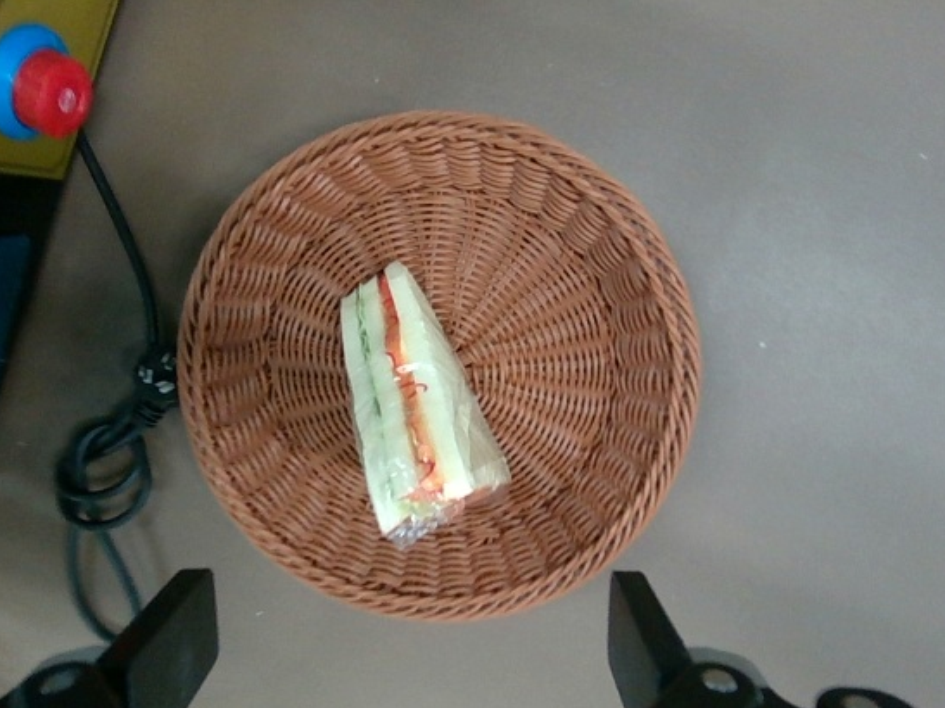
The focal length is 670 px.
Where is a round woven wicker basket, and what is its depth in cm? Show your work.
Location: (600, 270)
Endpoints: (178, 366), (700, 366)
Apparent span = 700 - 178 = 522 px
Real span ≈ 29.0 cm
Distance from the camera = focal length × real span / apparent span = 670 × 29.0 / 522 = 37.2 cm
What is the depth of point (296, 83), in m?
0.398
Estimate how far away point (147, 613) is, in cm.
12.5
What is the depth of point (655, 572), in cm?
45.0
